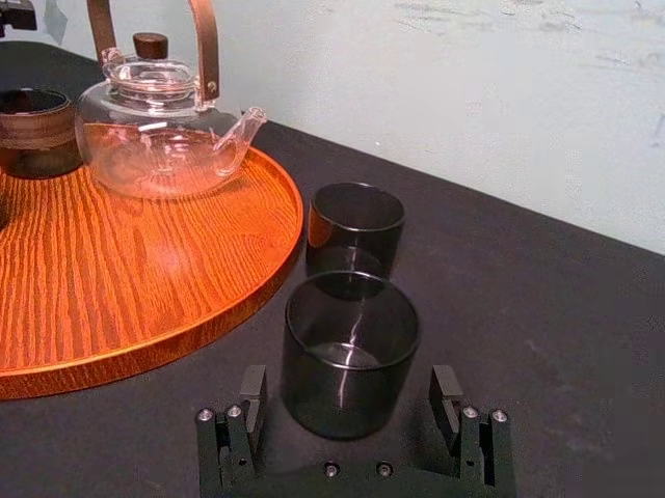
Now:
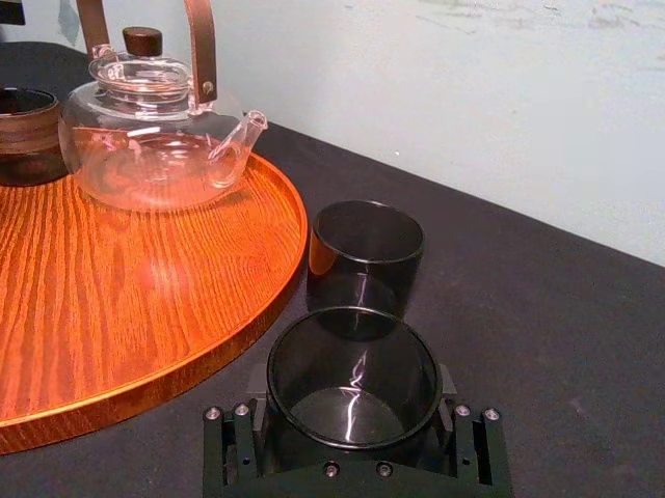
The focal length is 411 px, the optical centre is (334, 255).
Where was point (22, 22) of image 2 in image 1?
[34, 27]
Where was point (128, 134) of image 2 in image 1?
[139, 129]
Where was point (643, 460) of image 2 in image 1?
[580, 380]
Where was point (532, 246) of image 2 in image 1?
[498, 221]
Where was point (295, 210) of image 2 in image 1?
[290, 194]
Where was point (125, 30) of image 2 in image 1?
[135, 36]
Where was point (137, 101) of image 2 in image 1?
[147, 99]
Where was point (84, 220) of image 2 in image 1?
[102, 207]
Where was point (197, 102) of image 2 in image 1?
[203, 99]
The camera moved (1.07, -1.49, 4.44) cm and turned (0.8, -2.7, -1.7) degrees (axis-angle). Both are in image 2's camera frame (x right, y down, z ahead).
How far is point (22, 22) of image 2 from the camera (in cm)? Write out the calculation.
Same point in image 1: (34, 27)
Lens distortion: small
With the camera's turn undone = (34, 27) rotated by (-0.8, 2.7, 1.7) degrees = (71, 33)
Parallax in x = 71 - 22 = 49 px
Pixels from centre = 71 - 334 = -263 px
Depth = (focal length * move right - pixels from centre * move ahead) / parallax = (411 * 1.07 - (-263) * 4.44) / 49 = (439.77 - (-1167.72)) / 49 = 1607.49 / 49 = 32.8 cm
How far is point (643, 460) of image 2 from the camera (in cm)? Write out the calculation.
Same point in image 1: (580, 380)
Lens distortion: small
With the camera's turn undone = (580, 380) rotated by (-0.8, 2.7, 1.7) degrees = (604, 398)
Parallax in y = 398 - 460 = -62 px
Pixels from centre = 398 - 255 = 143 px
Depth = (focal length * move down - pixels from centre * move ahead) / parallax = (411 * (-1.49) - 143 * 4.44) / (-62) = (-612.39 - 634.92) / (-62) = -1247.31 / (-62) = 20.1 cm
